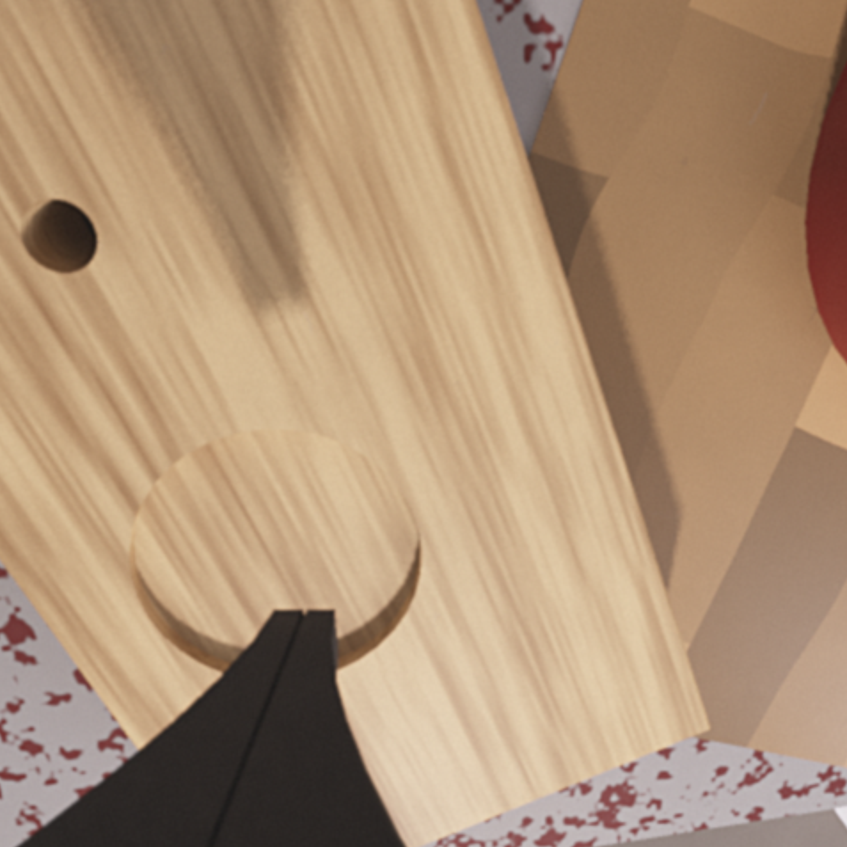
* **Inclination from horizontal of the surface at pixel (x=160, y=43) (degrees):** 0 degrees
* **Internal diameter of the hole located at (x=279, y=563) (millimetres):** 49 mm
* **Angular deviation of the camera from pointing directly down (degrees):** 20 degrees
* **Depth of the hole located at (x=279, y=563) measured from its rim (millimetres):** 4 mm
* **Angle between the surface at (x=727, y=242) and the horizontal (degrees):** 0 degrees
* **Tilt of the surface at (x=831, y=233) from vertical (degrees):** 0 degrees
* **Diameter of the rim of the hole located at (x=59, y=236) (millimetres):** 10 mm
